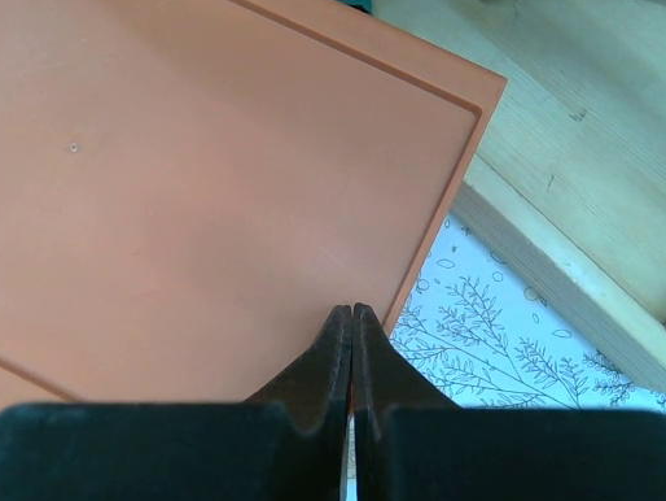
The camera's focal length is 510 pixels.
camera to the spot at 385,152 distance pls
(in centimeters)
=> Approx. 15.8cm.
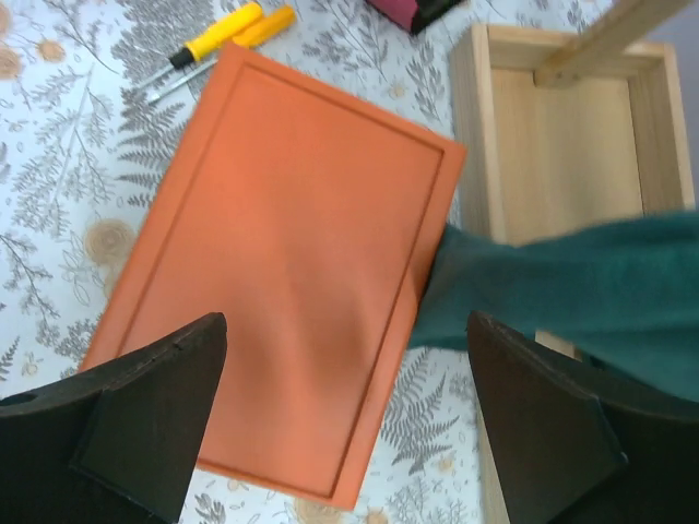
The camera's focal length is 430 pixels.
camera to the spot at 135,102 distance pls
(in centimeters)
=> Approx. 37.7cm.
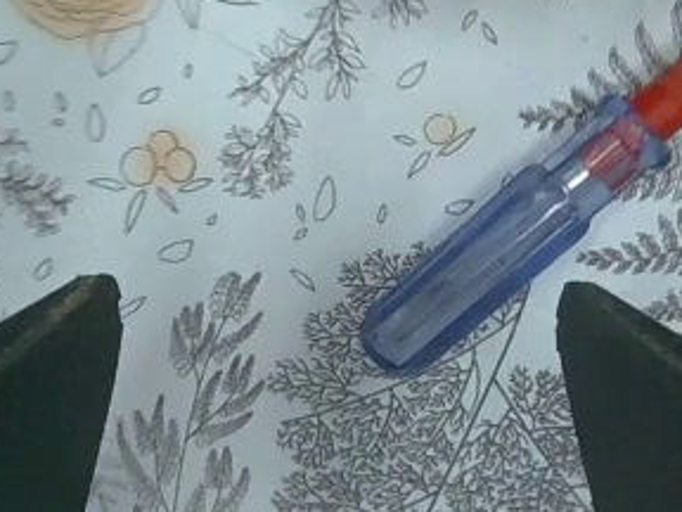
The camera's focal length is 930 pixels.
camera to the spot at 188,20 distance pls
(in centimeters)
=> Approx. 21.0cm.
